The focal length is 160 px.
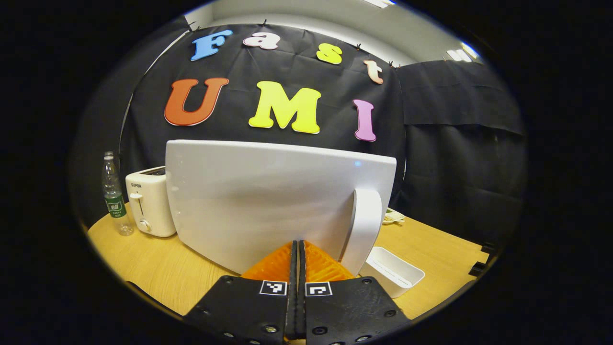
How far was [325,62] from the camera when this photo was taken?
0.67 metres

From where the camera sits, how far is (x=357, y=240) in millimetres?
106

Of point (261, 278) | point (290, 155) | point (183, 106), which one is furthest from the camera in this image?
point (183, 106)

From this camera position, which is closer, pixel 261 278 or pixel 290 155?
pixel 261 278

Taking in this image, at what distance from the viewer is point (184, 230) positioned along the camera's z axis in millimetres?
170

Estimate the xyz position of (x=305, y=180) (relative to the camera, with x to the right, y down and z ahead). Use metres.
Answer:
(0.002, 0.006, 0.129)

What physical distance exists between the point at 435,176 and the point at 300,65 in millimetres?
1157

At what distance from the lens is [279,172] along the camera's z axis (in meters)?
0.13

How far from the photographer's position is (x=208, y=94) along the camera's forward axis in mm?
503

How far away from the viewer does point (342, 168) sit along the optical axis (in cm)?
12.5

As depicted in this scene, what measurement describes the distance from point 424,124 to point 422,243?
0.93 m

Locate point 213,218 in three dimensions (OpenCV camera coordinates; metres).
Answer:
(-0.107, 0.058, 0.151)

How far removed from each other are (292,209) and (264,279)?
0.243ft

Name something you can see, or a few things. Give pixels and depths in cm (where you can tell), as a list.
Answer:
- wooden table [143, 263]
- white microwave door [267, 201]: 13.6 cm
- empty white tray [392, 271]: 19.0 cm
- water bottle [113, 197]
- toaster [145, 205]

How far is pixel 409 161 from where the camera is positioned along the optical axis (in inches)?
33.72

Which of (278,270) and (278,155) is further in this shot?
(278,155)

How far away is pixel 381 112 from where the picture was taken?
0.80m

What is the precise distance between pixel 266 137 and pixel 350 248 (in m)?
0.61
